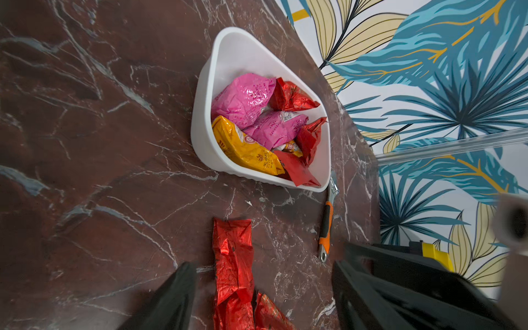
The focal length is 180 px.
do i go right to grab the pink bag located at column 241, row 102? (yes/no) No.
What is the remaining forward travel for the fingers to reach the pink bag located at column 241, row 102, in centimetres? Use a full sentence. The axial distance from the jaws to the pink bag located at column 241, row 102 is 16.1 centimetres.
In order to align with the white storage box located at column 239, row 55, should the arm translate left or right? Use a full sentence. The white storage box located at column 239, row 55 lies to the gripper's left.
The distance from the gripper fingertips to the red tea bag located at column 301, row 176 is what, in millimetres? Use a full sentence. Measured at the fingertips, my distance to the red tea bag located at column 301, row 176 is 151 millimetres.
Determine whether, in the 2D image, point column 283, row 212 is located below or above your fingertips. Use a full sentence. Point column 283, row 212 appears above the fingertips in the 2D image.
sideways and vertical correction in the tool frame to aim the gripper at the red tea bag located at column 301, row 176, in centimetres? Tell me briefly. Move 4.8 centimetres to the right and 3.1 centimetres down.
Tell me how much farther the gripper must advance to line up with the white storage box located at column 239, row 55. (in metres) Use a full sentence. The gripper's remaining advance to be level with the white storage box located at column 239, row 55 is 0.214 metres.
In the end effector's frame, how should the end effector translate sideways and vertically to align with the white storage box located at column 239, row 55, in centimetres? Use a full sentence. It's 3.1 centimetres to the left and 9.8 centimetres up in the gripper's frame.
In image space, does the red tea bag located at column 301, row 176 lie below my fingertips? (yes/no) No.
